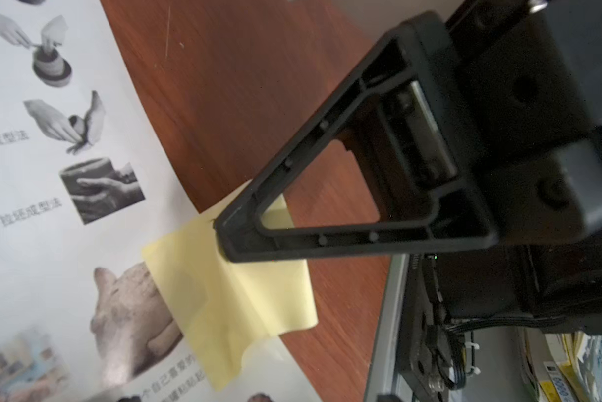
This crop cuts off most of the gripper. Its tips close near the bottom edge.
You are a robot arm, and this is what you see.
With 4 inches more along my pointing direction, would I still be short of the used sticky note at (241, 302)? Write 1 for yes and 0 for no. 0
